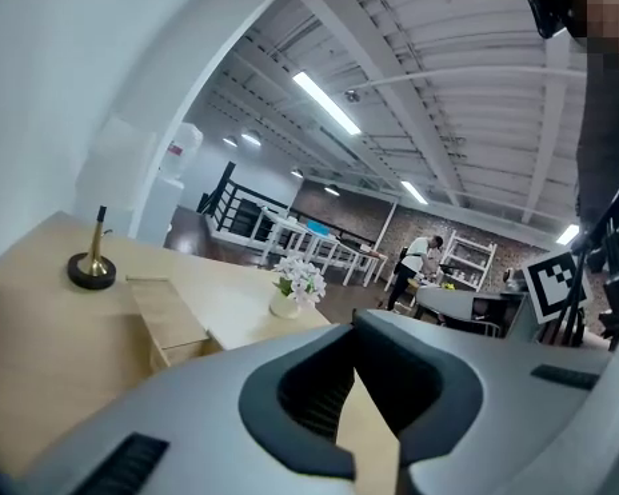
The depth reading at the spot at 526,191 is 2.1 meters.
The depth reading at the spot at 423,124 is 2.0 meters.
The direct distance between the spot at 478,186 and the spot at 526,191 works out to 0.9 meters.
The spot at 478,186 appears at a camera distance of 2.9 meters.
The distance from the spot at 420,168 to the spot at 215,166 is 5.0 meters.
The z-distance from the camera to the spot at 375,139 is 3.5 meters.
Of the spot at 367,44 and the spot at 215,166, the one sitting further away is the spot at 215,166.
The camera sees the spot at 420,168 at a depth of 3.5 meters.
